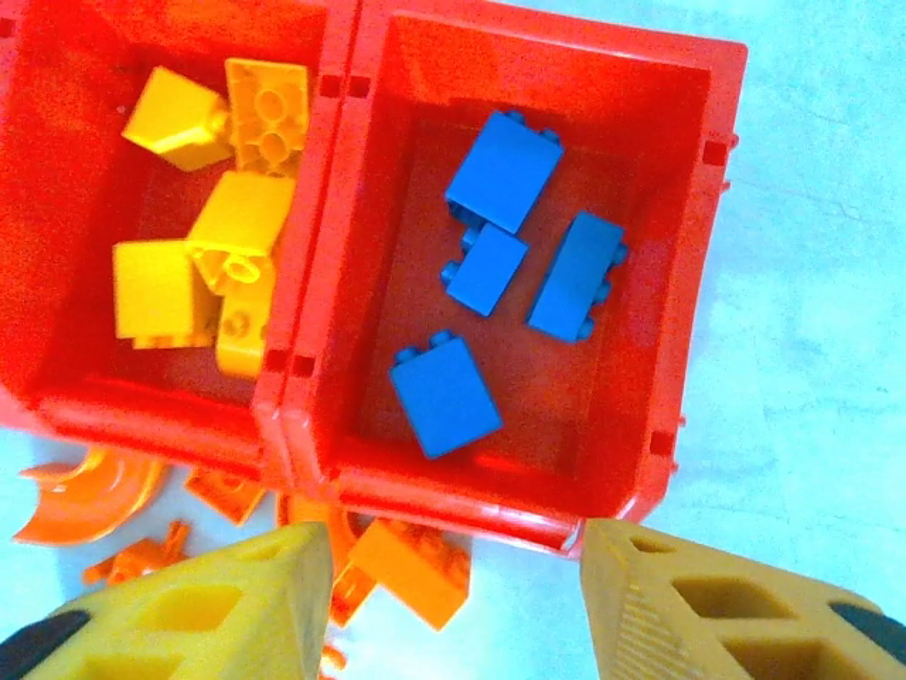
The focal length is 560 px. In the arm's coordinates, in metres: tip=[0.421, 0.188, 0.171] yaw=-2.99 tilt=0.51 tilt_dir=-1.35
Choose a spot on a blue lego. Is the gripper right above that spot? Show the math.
Blue lego: pixel (450, 411)
Where the gripper would land: (465, 448)
Error right in the picture: about -0.006 m
Error up in the picture: about 0.014 m
Picture right, in the arm's axes = (cos(yaw), sin(yaw)) = (cos(-2.99), sin(-2.99)) = (-0.989, -0.151)
Picture up, in the arm's axes = (-sin(yaw), cos(yaw)) = (0.151, -0.989)
Move = error right * picture right + error up * picture up = -0.006 * (-0.989, -0.151) + 0.014 * (0.151, -0.989) = (0.008, -0.013) m
Target = tip + move = (0.421, 0.188) + (0.008, -0.013) = (0.429, 0.175) m
Length of the move = sqrt(0.008^2 + (-0.013)^2) = 0.015 m
Lined up (within 0.02 m)? 0.015 < 0.02, so yes
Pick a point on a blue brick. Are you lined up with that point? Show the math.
Blue brick: pixel (574, 286)
Where the gripper would land: (465, 448)
Error right in the picture: about 0.042 m
Error up in the picture: about 0.061 m
Picture right, in the arm's axes = (cos(yaw), sin(yaw)) = (cos(-2.99), sin(-2.99)) = (-0.989, -0.151)
Picture up, in the arm's axes = (-sin(yaw), cos(yaw)) = (0.151, -0.989)
Move = error right * picture right + error up * picture up = 0.042 * (-0.989, -0.151) + 0.061 * (0.151, -0.989) = (-0.032, -0.067) m
Target = tip + move = (0.421, 0.188) + (-0.032, -0.067) = (0.389, 0.121) m
Length of the move = sqrt((-0.032)^2 + (-0.067)^2) = 0.074 m
Lined up (within 0.02 m)? 0.074 >= 0.02, so no
